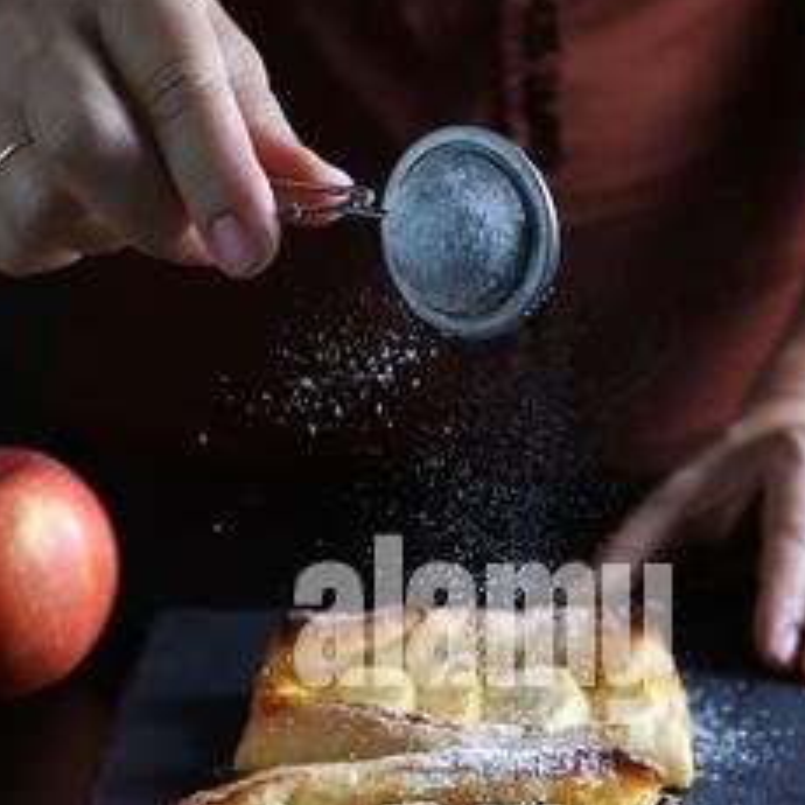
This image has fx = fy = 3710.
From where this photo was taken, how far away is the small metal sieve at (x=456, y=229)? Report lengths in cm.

94.2

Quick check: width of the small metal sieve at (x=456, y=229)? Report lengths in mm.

50

